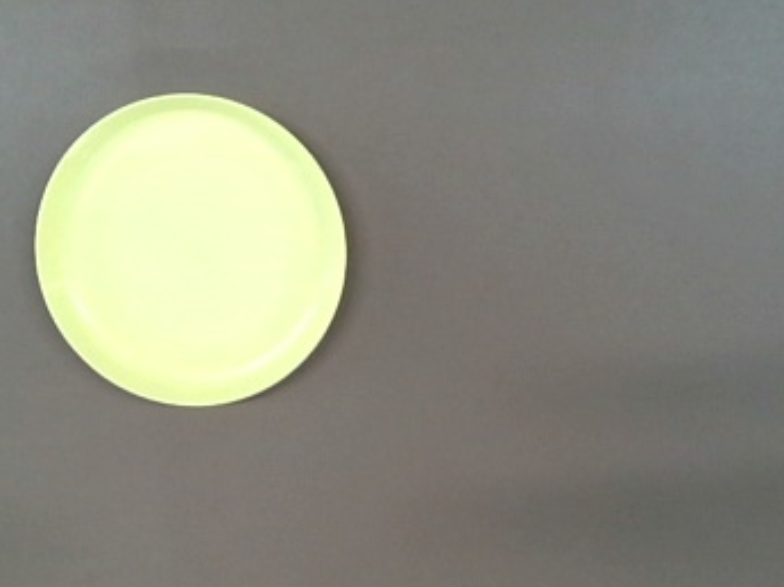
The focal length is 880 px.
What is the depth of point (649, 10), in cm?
50.6
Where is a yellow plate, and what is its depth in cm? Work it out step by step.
Location: (191, 250)
Endpoints: (79, 138), (303, 362)
Size in pixels = sqrt((303 - 79)**2 + (362 - 138)**2) = 317 px
Physical size ~ 18.7 cm
Depth = focal length * physical size / size in pixels = 880 * 18.7 / 317 = 51.9 cm
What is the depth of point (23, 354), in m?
0.553
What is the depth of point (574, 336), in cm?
55.0
